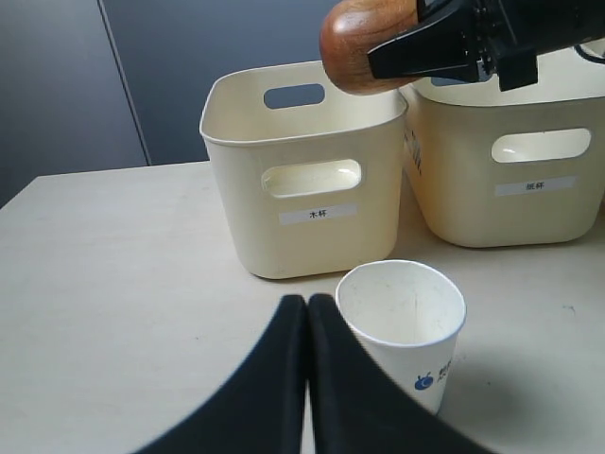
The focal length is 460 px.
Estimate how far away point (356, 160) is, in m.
0.392
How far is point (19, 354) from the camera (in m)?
0.409
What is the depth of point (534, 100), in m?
0.574
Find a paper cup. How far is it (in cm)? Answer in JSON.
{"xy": [402, 326], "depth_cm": 32.4}
